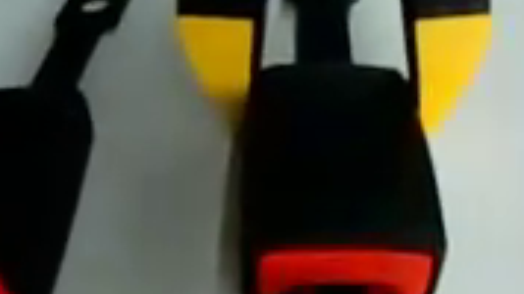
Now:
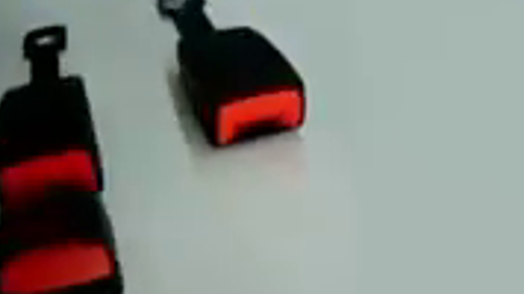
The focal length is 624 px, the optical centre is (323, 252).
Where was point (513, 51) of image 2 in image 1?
out of view
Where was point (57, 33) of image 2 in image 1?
out of view
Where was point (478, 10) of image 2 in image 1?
out of view
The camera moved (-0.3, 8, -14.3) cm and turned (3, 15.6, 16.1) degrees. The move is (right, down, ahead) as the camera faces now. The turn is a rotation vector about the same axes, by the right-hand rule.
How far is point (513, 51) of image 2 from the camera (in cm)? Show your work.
Same point in image 1: out of view, so can't triangulate
Depth ~ 39.2 cm
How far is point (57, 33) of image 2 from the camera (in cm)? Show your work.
Same point in image 1: out of view, so can't triangulate
Depth ~ 34.5 cm
